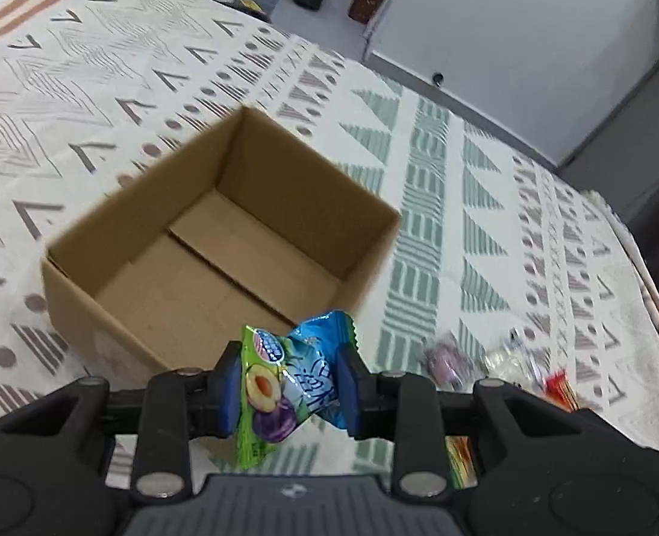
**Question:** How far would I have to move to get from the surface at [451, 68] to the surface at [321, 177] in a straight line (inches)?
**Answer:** 55.1 inches.

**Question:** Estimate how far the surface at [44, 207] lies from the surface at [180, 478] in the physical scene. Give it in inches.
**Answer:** 12.6 inches.

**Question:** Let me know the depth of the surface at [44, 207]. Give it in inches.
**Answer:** 11.7 inches.

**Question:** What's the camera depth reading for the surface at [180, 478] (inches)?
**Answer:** 2.4 inches.

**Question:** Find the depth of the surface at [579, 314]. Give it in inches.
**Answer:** 20.2 inches.

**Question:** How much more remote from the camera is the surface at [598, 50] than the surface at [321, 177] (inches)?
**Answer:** 35.8 inches.

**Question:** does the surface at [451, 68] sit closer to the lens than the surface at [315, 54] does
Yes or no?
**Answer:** No.

